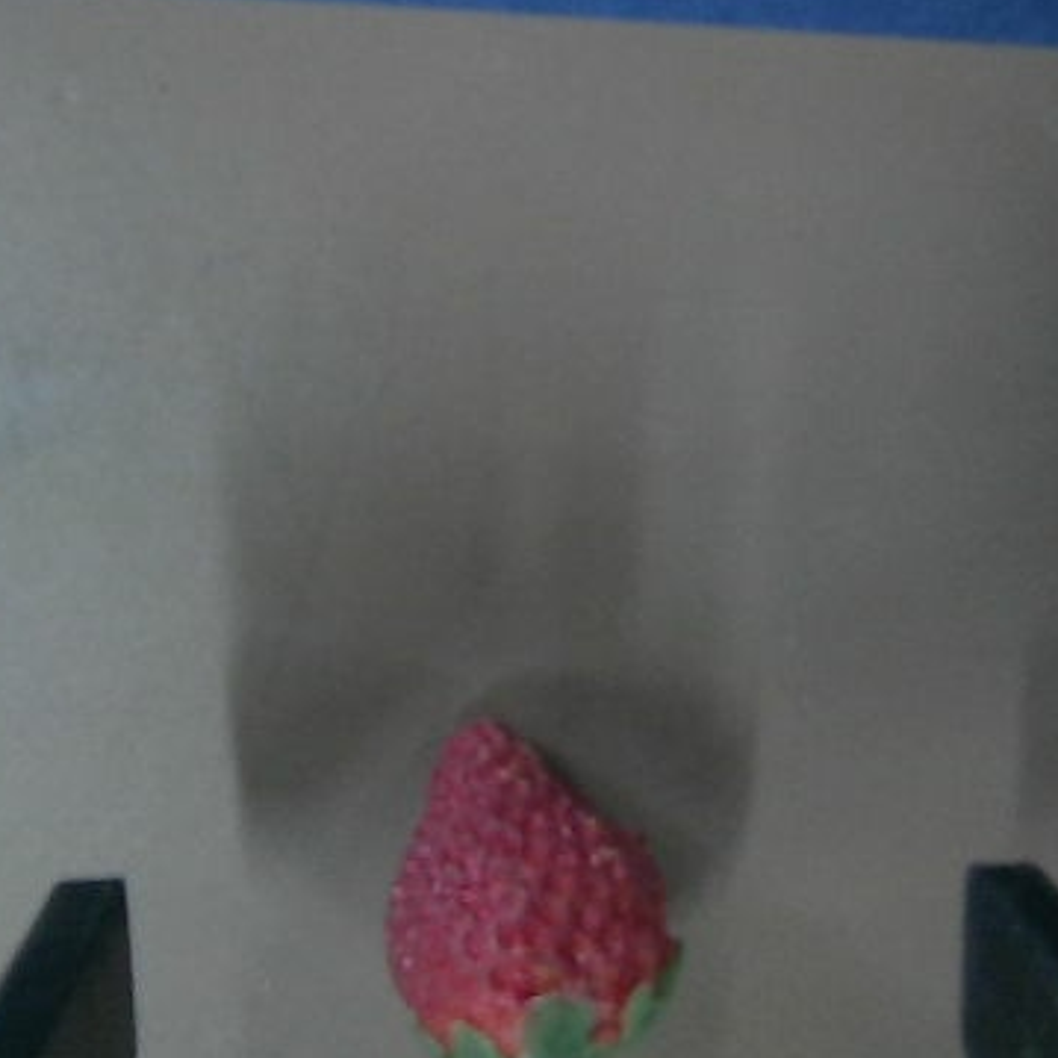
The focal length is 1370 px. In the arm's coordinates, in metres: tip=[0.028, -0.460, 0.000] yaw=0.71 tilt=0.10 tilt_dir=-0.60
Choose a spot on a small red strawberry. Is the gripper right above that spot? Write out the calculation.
Small red strawberry: pixel (531, 944)
Where the gripper would land: (538, 903)
Offset right in the picture: about -0.002 m
Offset up in the picture: about 0.008 m, after correcting for the viewing angle (in raw pixels, the point is below the landing spot)
Picture right, in the arm's axes = (cos(yaw), sin(yaw)) = (cos(0.71), sin(0.71)) = (0.758, 0.652)
Picture up, in the arm's axes = (-sin(yaw), cos(yaw)) = (-0.652, 0.758)
Move = offset right * picture right + offset up * picture up = -0.002 * (0.758, 0.652) + 0.008 * (-0.652, 0.758) = (-0.007, 0.005) m
New position = tip + move = (0.028, -0.460) + (-0.007, 0.005) = (0.021, -0.455) m
Distance to move = sqrt((-0.007)^2 + 0.005^2) = 0.009 m
Lined up (within 0.02 m)? 0.009 < 0.02, so yes
